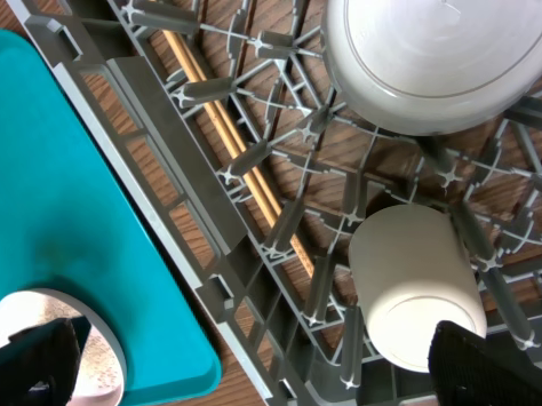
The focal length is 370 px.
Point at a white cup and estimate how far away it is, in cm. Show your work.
Location: (415, 280)
Edge pixels: (358, 305), (470, 268)
Size in pixels = √((470 − 358)² + (305 − 268)²) = 118 px
Physical size ≈ 6.2 cm
Distance = focal length × physical size ÷ size in pixels = 370 × 6.2 ÷ 118 = 19.4 cm
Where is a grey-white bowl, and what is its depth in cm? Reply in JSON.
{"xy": [448, 57], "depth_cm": 15.4}
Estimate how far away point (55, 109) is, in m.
0.345
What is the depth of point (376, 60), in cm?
16.4
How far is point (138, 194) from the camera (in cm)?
22.8
